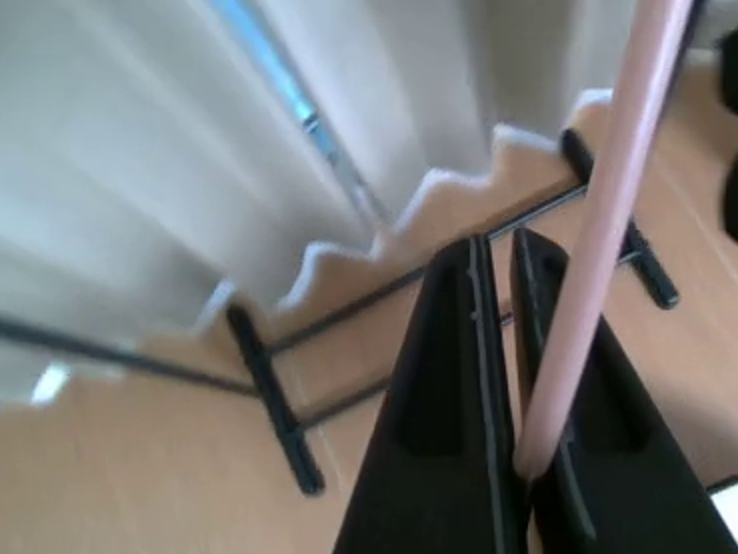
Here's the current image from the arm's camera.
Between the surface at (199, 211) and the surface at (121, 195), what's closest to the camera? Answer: The surface at (121, 195)
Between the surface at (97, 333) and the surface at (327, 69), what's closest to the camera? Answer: The surface at (327, 69)
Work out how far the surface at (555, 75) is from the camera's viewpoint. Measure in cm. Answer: About 108.4 centimetres
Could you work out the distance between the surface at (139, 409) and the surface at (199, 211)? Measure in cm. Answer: About 58.1 centimetres
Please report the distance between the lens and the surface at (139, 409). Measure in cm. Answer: About 137.2 centimetres
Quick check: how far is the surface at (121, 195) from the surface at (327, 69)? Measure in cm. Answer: About 29.0 centimetres
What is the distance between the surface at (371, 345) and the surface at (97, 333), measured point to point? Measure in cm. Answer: About 50.4 centimetres
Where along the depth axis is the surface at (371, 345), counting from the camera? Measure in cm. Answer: About 129.0 centimetres
